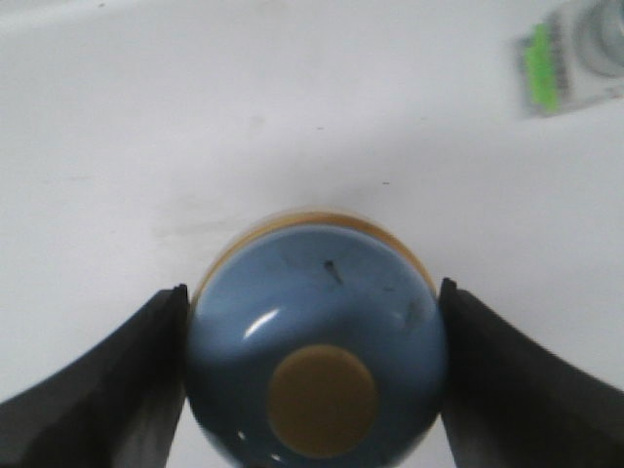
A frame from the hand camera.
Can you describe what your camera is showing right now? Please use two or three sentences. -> A round, shiny blue object with a tan circle on its face and a tan rim sits at the bottom centre, between two dark gripper fingers. Behind it is a pale, whitish surface with a few small marks. A blurry grey and bright green item is partly visible in the top right corner.
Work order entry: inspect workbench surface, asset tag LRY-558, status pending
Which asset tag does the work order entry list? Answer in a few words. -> LRY-558
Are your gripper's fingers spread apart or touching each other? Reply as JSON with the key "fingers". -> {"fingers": "spread apart"}
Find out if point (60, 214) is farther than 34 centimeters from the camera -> no
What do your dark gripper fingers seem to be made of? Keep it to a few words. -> Black plastic or rubber, it seems
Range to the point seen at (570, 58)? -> 17.5 centimeters
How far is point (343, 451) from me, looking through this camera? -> 8.6 centimeters
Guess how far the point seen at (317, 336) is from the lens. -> 8.5 centimeters
